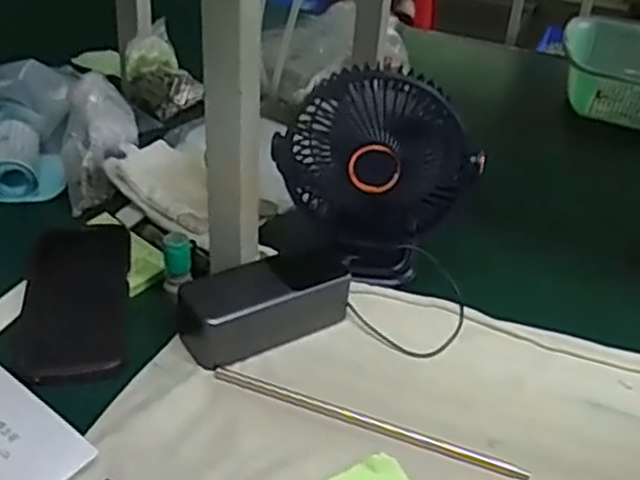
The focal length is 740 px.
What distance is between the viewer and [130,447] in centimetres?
47.9

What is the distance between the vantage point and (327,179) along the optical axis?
620 mm

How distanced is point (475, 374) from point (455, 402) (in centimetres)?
3.4

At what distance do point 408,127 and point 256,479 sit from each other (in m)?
0.306

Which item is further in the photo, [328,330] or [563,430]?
[328,330]

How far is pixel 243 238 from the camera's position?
1.918 feet

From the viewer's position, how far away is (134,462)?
470 mm

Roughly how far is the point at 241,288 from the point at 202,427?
0.117 metres

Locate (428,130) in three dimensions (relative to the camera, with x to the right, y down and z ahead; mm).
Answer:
(91, -91, 612)

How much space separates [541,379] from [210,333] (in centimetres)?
25.4

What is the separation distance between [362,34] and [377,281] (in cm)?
30.6

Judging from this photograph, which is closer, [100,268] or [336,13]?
[100,268]

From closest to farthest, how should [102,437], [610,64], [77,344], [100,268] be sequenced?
[102,437] < [77,344] < [100,268] < [610,64]

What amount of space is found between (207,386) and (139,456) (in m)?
0.073

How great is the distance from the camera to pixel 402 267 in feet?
2.197

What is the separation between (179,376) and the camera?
1.770 feet

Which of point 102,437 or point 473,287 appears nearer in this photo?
point 102,437

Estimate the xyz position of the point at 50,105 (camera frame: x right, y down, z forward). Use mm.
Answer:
(-307, -153, 842)

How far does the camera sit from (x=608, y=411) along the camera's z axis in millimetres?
542

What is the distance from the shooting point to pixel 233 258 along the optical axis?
1.931 feet

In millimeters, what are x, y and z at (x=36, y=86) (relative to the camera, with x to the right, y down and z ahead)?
(-318, -172, 830)

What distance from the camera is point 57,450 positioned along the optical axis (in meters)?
0.470

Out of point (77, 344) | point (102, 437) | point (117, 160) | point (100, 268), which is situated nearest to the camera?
point (102, 437)
